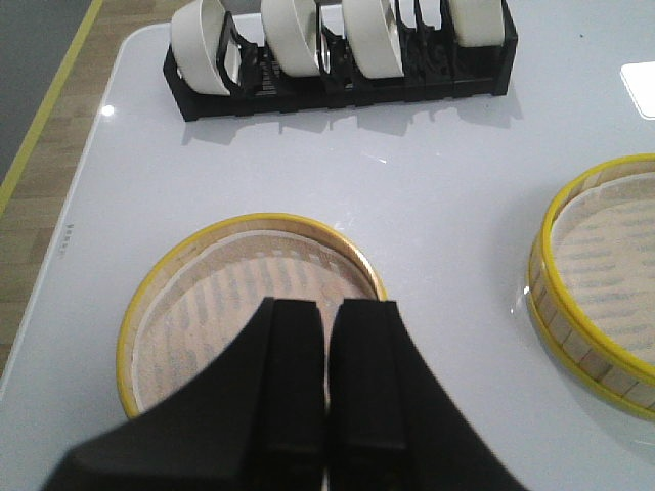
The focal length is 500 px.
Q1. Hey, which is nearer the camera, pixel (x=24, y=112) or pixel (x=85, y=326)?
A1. pixel (x=85, y=326)

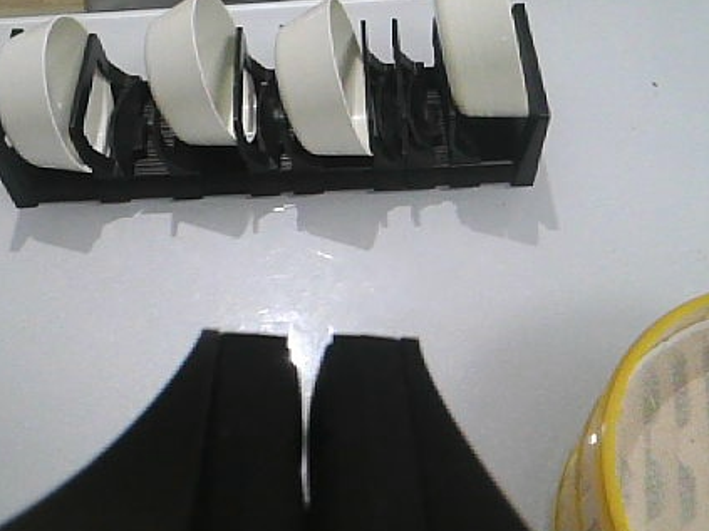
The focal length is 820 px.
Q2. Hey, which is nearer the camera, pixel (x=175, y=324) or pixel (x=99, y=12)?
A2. pixel (x=175, y=324)

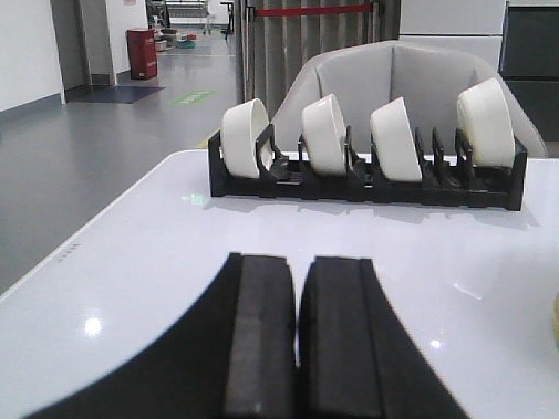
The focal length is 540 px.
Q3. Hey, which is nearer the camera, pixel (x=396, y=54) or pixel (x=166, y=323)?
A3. pixel (x=166, y=323)

